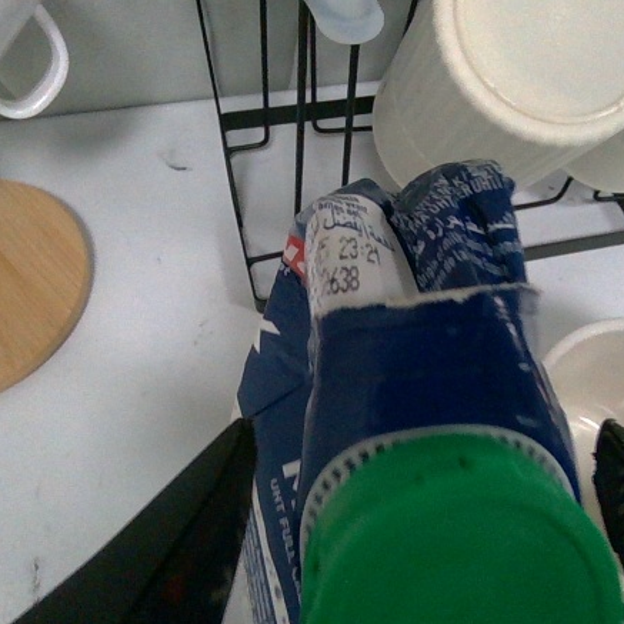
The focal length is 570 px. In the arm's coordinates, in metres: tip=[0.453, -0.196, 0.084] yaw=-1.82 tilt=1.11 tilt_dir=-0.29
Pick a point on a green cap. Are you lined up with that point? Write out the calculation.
Green cap: at (463, 544)
Spot straight below the gripper: (412, 424)
Error right in the image ~ -0.002 m
Error up in the image ~ -0.027 m
Image right, in the arm's axes = (cos(yaw), sin(yaw)) = (cos(-1.82), sin(-1.82)) = (-0.247, -0.969)
Image up, in the arm's axes = (-sin(yaw), cos(yaw)) = (0.969, -0.247)
Move = error right * image right + error up * image up = -0.002 * (-0.247, -0.969) + (-0.027) * (0.969, -0.247) = (-0.026, 0.009) m
Goal = tip + move = (0.453, -0.196) + (-0.026, 0.009) = (0.427, -0.187) m
Distance to move = sqrt((-0.026)**2 + 0.009**2) = 0.028 m
Lined up (within 0.02 m)? 0.028 >= 0.02, so no
